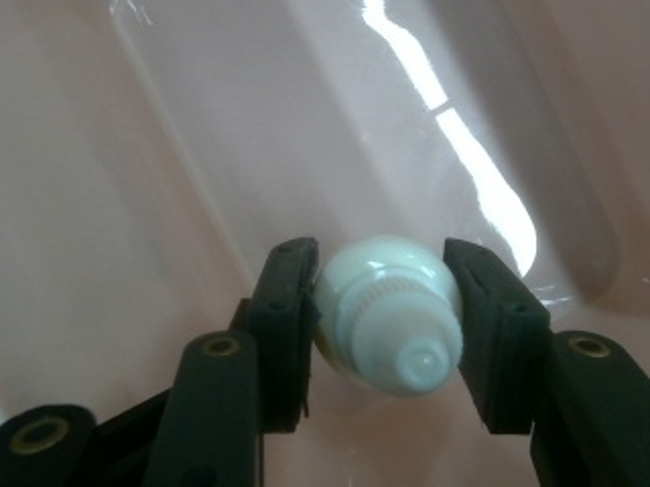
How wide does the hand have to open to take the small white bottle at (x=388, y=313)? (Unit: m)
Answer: Something like 0.03 m.
